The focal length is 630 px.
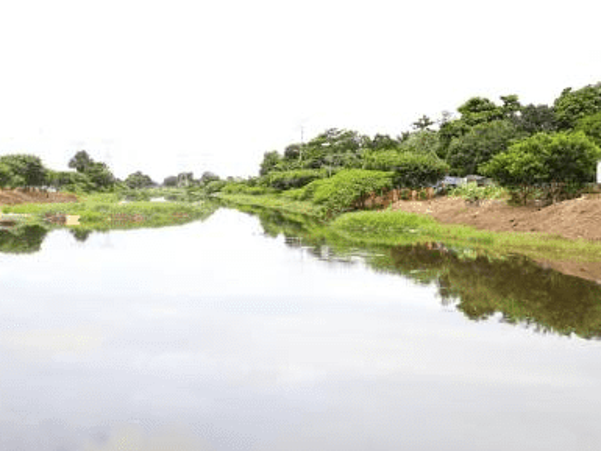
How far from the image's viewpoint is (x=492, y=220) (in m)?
44.3

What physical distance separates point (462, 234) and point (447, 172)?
994 inches

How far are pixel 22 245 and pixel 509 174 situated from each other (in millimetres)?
30383

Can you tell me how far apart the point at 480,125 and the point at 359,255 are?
152ft

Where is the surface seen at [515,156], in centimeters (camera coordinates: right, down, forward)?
(1315, -447, 4274)

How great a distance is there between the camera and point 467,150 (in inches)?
2589

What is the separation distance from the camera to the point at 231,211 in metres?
78.6

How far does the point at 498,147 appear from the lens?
6374 centimetres

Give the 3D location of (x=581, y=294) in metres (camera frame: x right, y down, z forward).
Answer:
(8.32, 2.00, 21.47)

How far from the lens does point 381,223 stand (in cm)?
4732

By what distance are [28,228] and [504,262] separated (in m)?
31.8

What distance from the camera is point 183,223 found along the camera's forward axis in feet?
171

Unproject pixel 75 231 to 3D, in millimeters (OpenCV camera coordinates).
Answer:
(-15339, 474, 41253)

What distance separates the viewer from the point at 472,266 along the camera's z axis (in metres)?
28.1

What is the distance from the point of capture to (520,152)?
43.4 metres

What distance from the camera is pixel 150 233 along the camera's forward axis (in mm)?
41544

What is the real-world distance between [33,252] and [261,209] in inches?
2023
